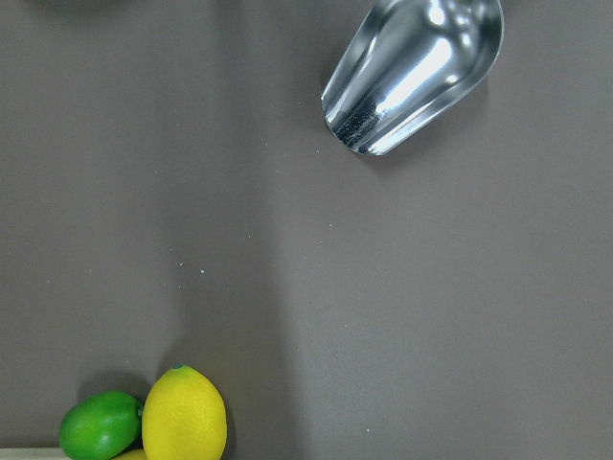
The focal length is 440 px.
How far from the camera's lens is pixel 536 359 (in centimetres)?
37.1

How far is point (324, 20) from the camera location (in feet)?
1.191

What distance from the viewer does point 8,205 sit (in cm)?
39.2

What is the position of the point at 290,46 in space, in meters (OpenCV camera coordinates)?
(-0.014, -0.150, 0.366)

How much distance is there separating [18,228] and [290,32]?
0.293 m

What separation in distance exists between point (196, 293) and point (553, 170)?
1.032 feet

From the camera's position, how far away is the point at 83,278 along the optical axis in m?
0.392

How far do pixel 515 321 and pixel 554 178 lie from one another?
121mm

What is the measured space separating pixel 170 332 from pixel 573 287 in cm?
34.3

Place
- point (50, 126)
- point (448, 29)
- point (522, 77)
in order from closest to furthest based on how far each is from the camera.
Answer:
point (448, 29), point (522, 77), point (50, 126)

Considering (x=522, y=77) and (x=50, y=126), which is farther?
(x=50, y=126)

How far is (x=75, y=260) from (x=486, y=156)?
36.3cm

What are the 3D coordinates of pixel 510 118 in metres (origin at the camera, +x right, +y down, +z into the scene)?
(0.164, -0.089, 0.358)

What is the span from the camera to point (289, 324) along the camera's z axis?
0.382 meters

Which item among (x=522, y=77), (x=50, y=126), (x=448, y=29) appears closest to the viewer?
(x=448, y=29)

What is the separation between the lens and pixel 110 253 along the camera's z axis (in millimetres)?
388

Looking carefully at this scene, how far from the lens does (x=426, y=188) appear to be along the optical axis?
36.6 centimetres

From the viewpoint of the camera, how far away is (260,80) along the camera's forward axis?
37.0cm

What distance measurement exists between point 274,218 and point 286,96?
10.2cm

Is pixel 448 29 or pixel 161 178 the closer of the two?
pixel 448 29

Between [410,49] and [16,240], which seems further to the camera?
[16,240]

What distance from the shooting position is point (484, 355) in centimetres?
37.3

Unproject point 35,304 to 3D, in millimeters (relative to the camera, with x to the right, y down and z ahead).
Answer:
(-244, 68, 397)
